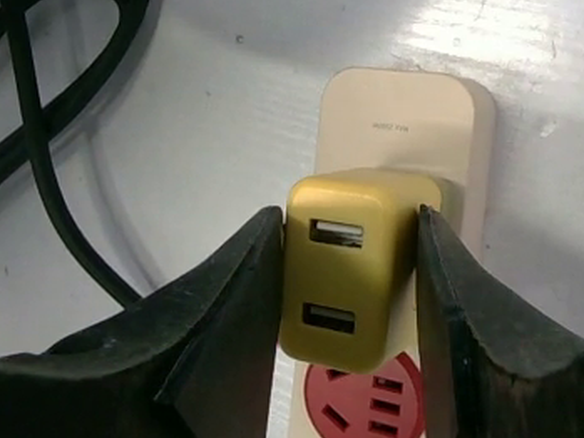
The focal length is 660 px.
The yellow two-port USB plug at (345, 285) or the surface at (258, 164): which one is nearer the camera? The yellow two-port USB plug at (345, 285) is nearer.
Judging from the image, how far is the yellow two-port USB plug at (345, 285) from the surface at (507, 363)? 10.1cm
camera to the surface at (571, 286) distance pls I'd say 18.9cm.
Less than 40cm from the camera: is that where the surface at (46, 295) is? Yes.
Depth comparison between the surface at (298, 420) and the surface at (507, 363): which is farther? That's the surface at (298, 420).
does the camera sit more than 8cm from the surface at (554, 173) Yes.
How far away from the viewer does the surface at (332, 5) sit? It's about 21.2cm away.
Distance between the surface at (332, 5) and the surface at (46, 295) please Approximately 16.4cm.
